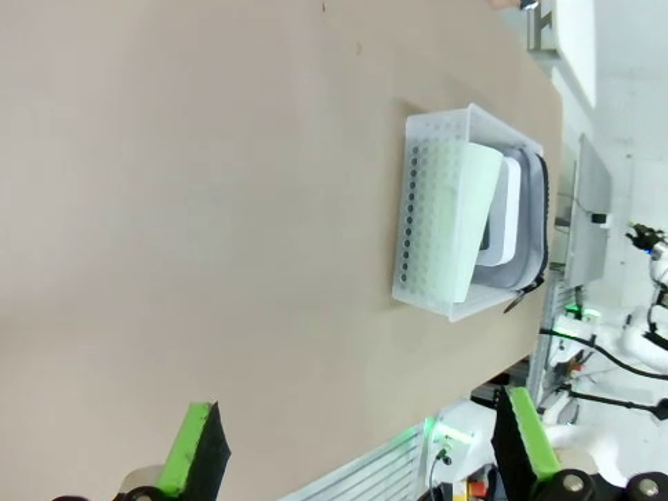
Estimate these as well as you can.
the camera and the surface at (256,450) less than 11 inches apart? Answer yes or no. No.
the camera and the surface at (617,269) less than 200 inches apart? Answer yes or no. Yes.
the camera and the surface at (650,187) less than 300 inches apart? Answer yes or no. Yes.
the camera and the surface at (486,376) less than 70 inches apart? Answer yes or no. Yes.
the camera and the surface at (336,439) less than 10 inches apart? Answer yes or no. No.
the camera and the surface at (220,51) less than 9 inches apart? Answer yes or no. No.
